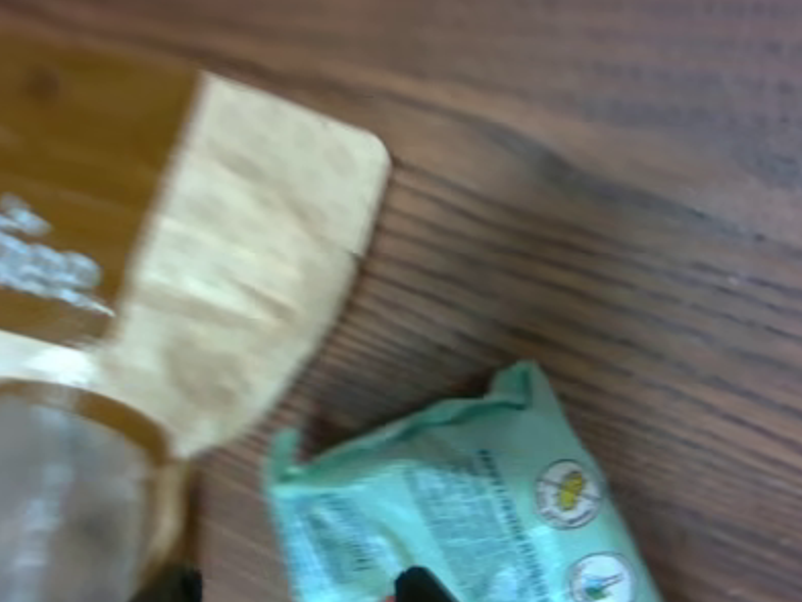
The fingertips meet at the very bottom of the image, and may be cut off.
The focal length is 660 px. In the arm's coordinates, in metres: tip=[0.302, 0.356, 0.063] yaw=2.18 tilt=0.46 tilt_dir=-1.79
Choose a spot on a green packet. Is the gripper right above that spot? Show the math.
Green packet: pixel (484, 543)
Going straight down, the gripper lands at: (380, 510)
Offset right in the image ≈ 0.020 m
Offset up in the image ≈ -0.006 m
Image right, in the arm's axes = (cos(yaw), sin(yaw)) = (cos(2.18), sin(2.18)) = (-0.572, 0.820)
Image up, in the arm's axes = (-sin(yaw), cos(yaw)) = (-0.820, -0.572)
Move = offset right × image right + offset up × image up = 0.020 × (-0.572, 0.820) + (-0.006) × (-0.820, -0.572) = (-0.007, 0.020) m
New position = tip + move = (0.302, 0.356) + (-0.007, 0.020) = (0.295, 0.376) m
Length of the move = √((-0.007)² + 0.020²) = 0.021 m
Lined up (within 0.02 m)? 0.021 ≥ 0.02, so no
